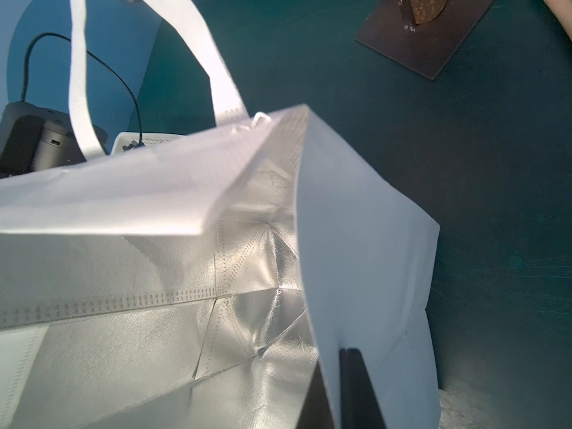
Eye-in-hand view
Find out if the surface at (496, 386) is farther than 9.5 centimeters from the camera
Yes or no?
yes
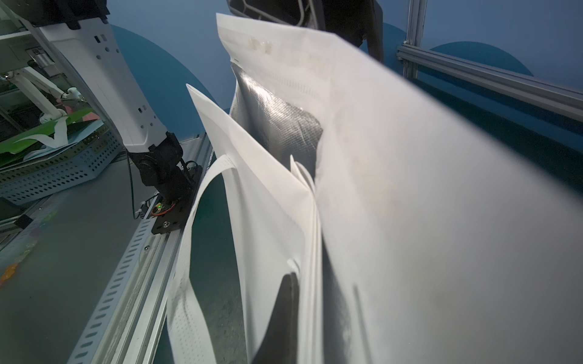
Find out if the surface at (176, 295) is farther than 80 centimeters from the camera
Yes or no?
no
